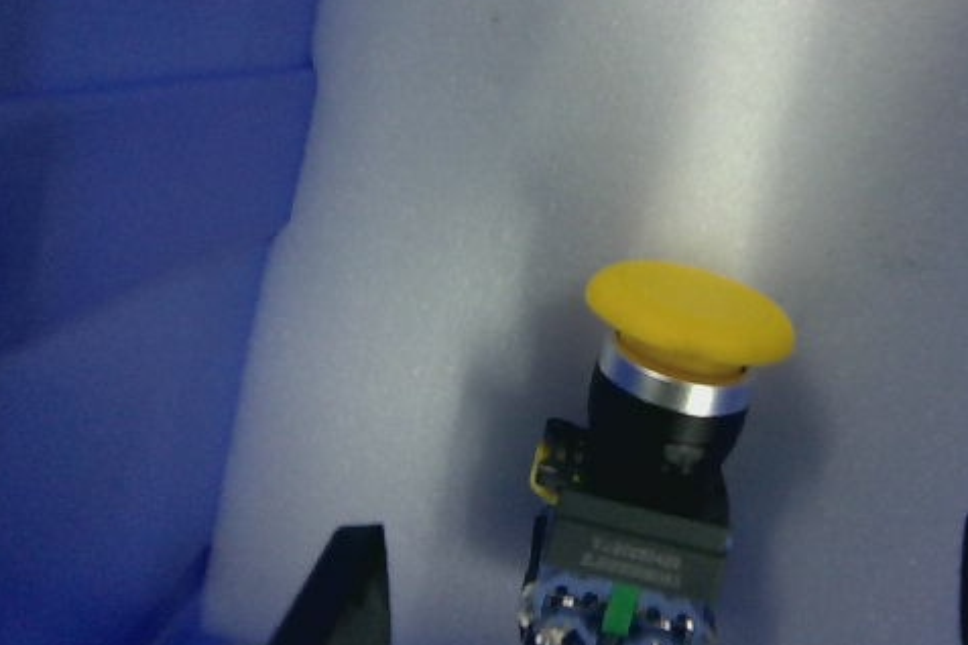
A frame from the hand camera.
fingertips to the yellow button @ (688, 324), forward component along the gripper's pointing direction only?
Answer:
About 0.7 in
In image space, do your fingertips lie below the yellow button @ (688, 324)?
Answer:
Yes
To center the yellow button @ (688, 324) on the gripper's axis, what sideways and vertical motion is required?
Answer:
0.2 in right, 1.4 in up
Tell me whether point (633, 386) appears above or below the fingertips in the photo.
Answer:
Above
